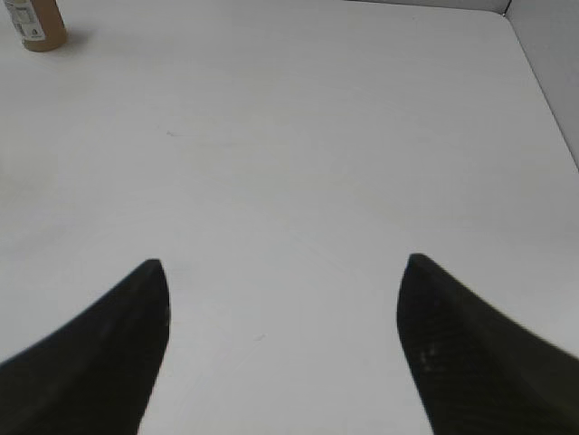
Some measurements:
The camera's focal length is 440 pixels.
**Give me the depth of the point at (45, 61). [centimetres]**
50.0 cm

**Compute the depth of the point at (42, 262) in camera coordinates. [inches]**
13.6 in

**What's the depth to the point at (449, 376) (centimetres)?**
9.3 cm

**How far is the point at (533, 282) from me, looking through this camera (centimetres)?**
35.2 cm

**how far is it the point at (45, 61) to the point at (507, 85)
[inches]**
20.5 in

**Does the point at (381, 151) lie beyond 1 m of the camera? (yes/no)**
no

